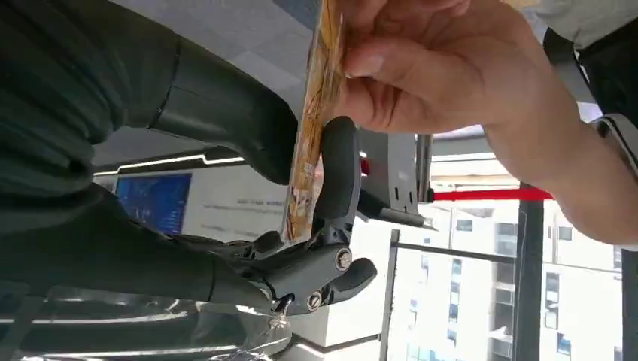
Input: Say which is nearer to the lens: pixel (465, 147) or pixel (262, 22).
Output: Pixel (262, 22).
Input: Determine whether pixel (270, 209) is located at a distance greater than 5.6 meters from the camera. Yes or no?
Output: No.
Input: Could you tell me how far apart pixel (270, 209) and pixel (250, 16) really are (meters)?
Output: 2.4 meters.
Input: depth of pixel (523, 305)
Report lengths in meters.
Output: 2.6 meters.
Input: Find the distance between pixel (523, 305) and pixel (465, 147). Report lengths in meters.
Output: 1.6 meters.
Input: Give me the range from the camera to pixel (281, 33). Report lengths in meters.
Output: 1.9 meters.
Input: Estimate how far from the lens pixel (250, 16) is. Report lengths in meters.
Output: 1.8 meters.
